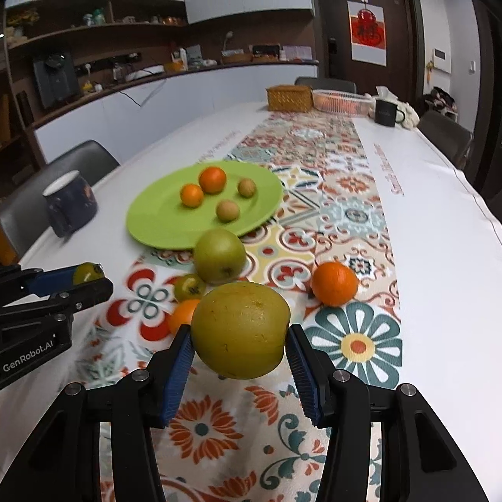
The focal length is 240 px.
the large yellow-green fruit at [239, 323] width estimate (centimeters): 4.3
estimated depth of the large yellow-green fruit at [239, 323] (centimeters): 9.8
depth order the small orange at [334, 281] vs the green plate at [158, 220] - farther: green plate
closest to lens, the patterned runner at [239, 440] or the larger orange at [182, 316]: patterned runner
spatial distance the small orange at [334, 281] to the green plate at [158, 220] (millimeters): 237
